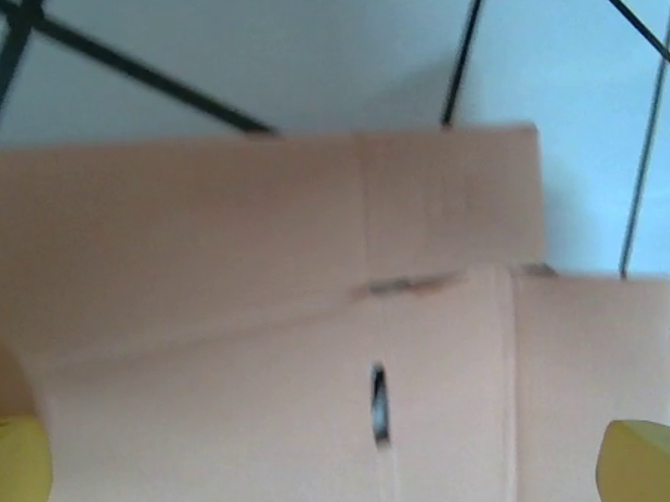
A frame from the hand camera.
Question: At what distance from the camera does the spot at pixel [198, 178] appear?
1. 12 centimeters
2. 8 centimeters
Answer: 1

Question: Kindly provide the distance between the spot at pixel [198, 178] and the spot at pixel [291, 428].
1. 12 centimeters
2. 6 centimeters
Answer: 2

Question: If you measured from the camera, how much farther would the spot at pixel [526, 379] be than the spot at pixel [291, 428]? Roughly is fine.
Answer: 4 centimeters

